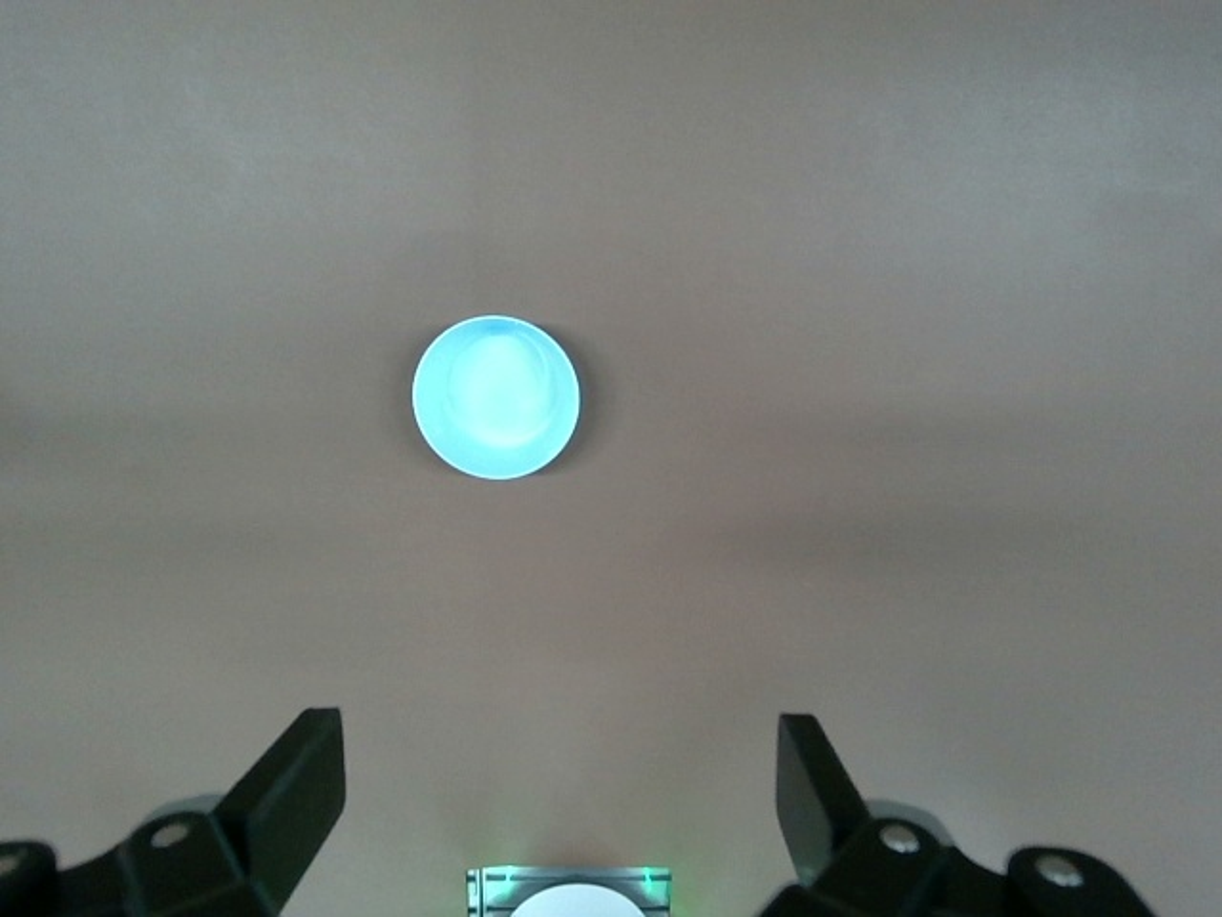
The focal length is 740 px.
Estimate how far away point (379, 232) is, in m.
0.543
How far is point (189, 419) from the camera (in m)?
0.574
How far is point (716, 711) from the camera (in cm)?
66.1
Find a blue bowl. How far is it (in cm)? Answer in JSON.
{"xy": [497, 400], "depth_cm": 57.8}
